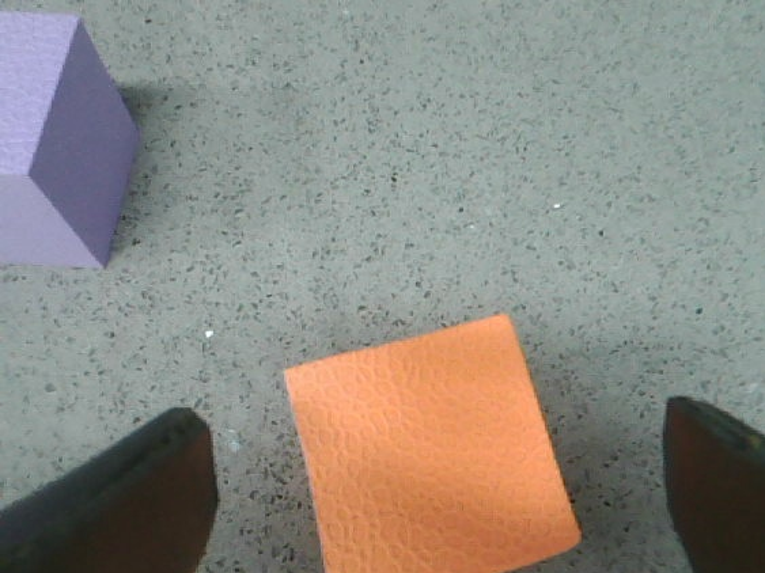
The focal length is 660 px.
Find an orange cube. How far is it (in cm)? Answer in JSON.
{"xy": [428, 462], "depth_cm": 15.7}
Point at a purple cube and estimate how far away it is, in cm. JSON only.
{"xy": [55, 136], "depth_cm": 19.7}
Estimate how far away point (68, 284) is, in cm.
23.5
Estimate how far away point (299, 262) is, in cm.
24.5
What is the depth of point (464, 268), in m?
0.25
